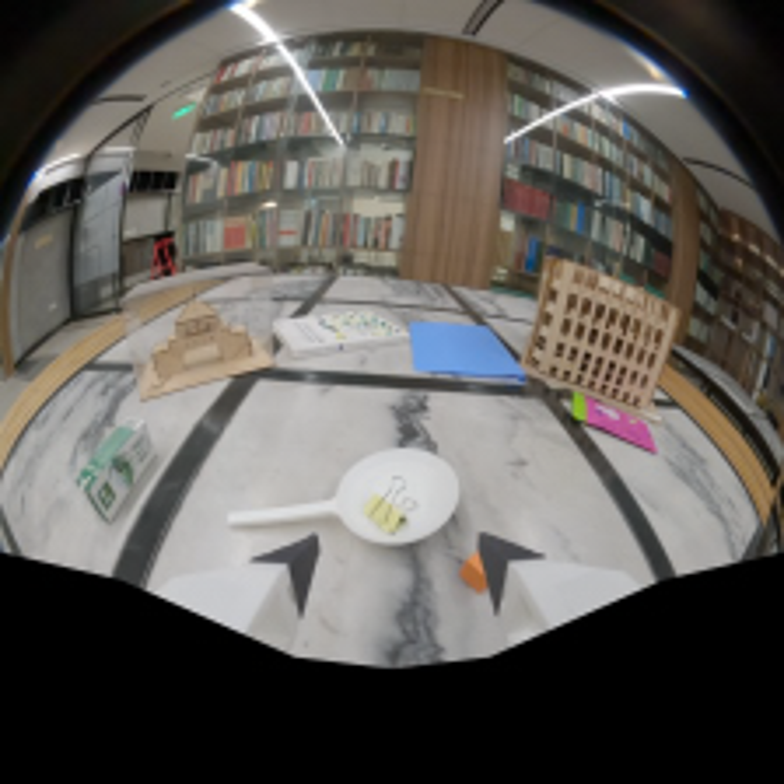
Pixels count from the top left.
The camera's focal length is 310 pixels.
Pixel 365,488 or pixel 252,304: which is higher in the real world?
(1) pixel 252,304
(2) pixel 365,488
1
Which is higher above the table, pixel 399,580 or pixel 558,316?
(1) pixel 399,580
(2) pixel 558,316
2
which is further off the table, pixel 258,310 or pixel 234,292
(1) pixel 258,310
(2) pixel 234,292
2
